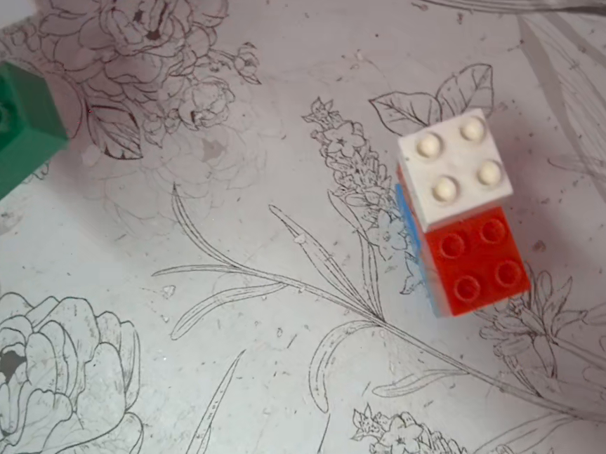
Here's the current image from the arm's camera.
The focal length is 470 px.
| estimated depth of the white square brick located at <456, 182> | 16.7 cm |
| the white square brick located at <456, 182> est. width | 3.4 cm |
